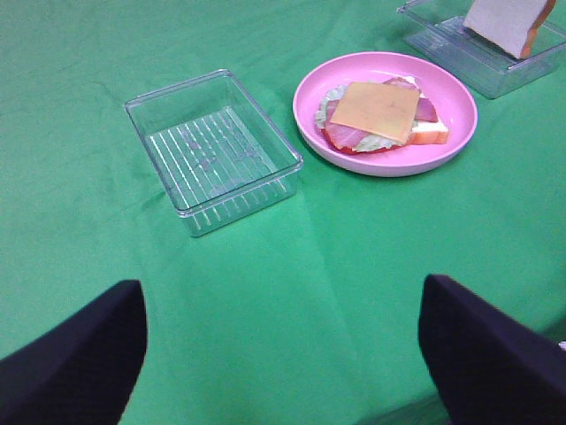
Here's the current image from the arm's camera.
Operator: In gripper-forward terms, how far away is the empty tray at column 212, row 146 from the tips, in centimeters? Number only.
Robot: 40.3
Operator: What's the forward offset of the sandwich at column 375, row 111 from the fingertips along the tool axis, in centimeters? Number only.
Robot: 39.3
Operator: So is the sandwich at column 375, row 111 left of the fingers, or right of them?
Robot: right
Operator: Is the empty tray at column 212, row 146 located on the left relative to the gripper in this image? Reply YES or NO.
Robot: YES
